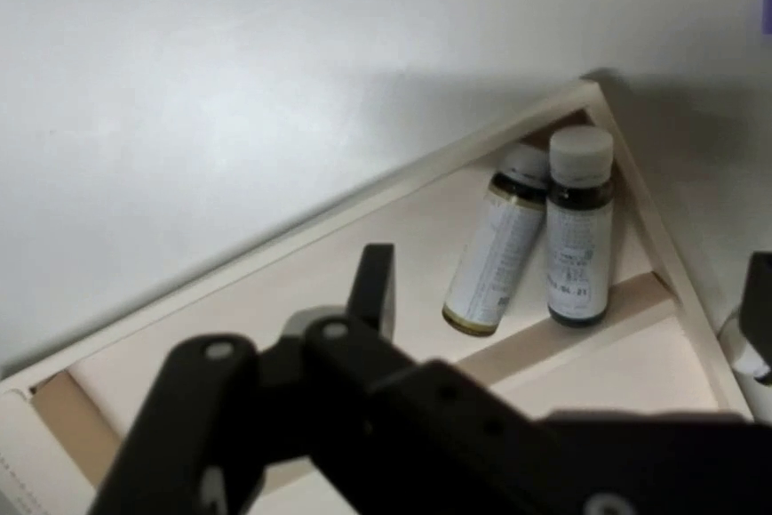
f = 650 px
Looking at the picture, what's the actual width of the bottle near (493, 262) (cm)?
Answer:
2.2 cm
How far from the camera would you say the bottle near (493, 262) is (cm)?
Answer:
25.0 cm
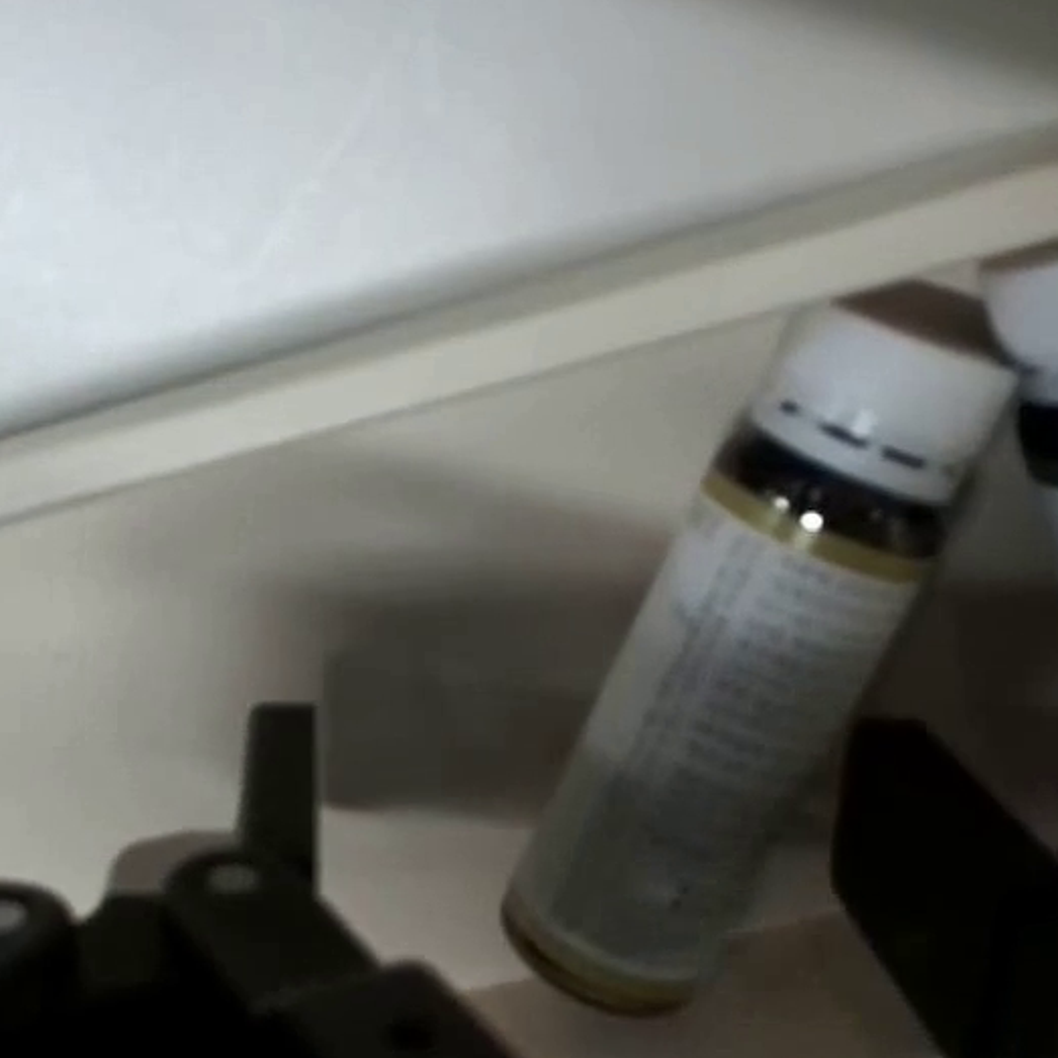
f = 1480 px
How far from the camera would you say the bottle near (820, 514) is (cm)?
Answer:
14.3 cm
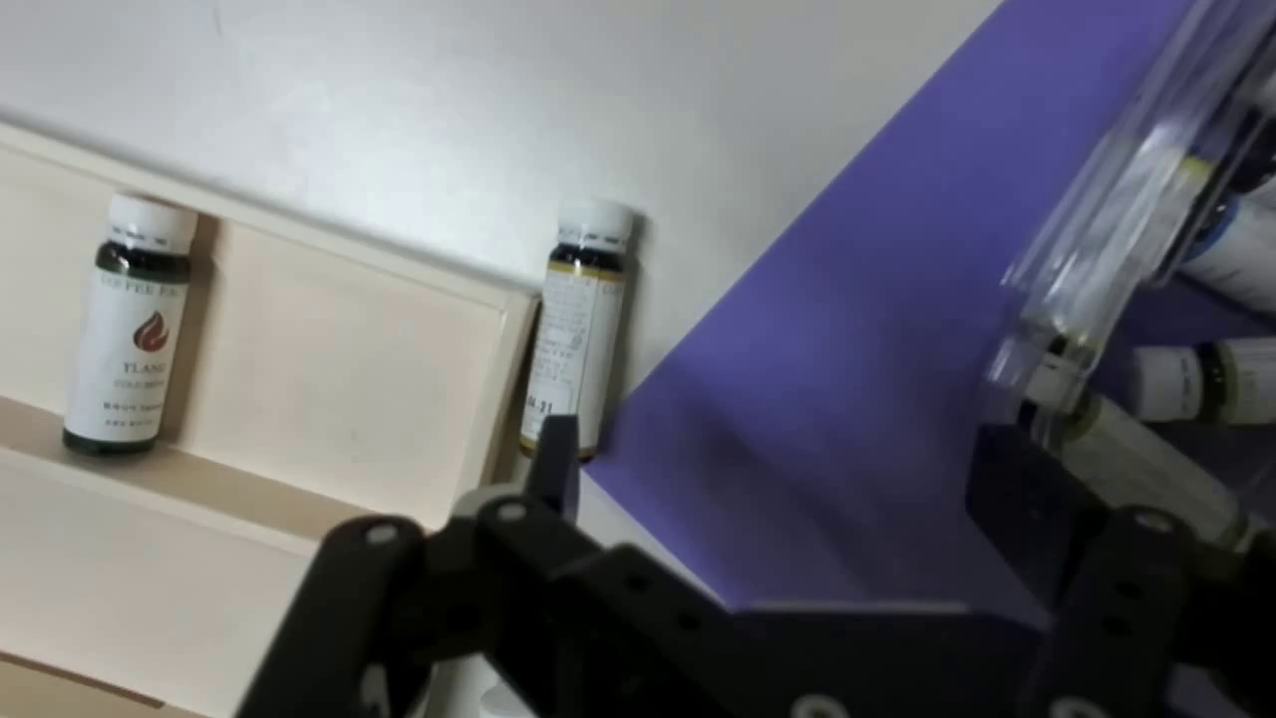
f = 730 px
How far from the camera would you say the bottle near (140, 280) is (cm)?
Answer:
21.4 cm
